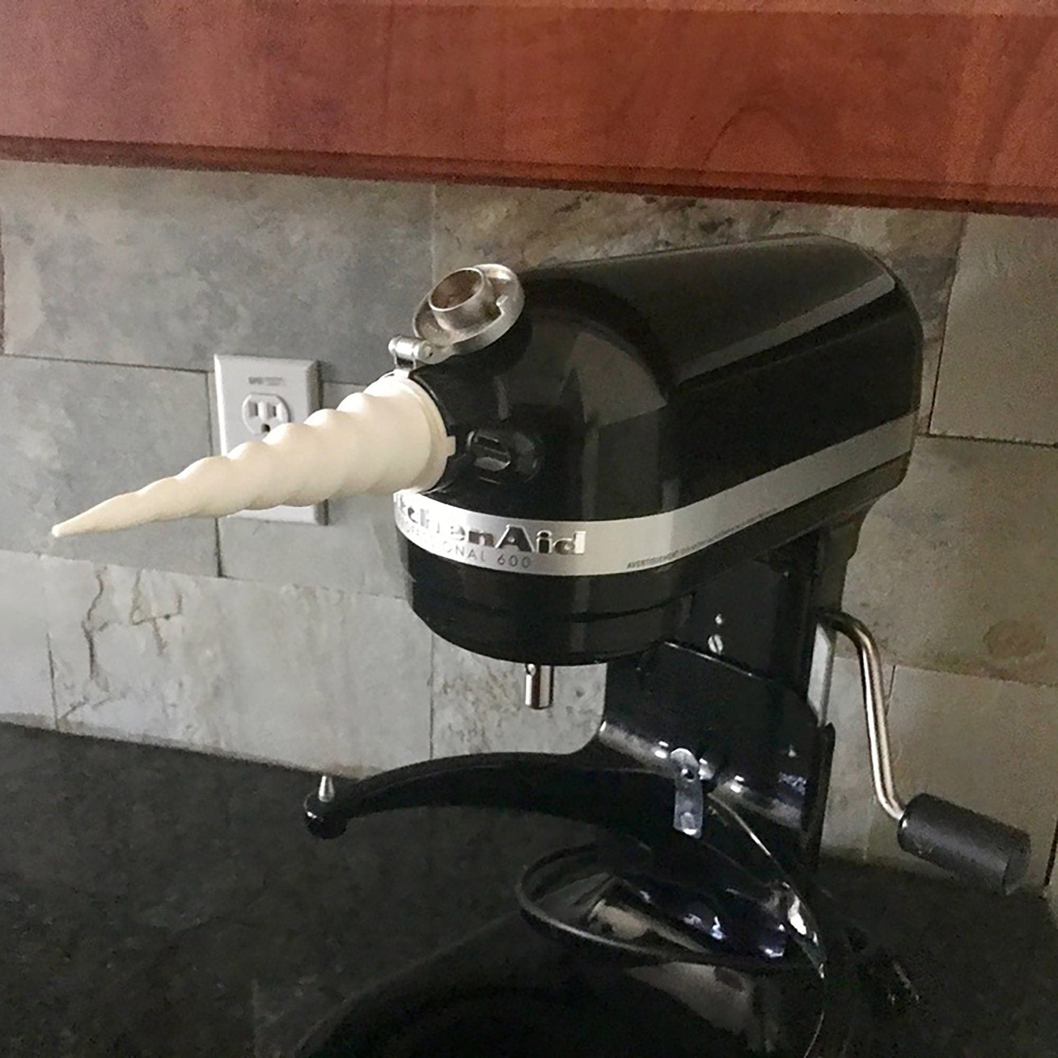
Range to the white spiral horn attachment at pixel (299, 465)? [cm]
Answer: The depth is 81.5 cm.
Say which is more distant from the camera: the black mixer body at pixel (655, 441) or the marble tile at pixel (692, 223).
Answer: The farther one is the marble tile.
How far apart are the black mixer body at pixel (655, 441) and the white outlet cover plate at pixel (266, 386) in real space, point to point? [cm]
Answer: My estimate is 55.7 cm.
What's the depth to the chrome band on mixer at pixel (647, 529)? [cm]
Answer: About 90.0 cm from the camera.
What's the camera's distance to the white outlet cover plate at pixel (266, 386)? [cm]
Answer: Looks like 137.4 cm.
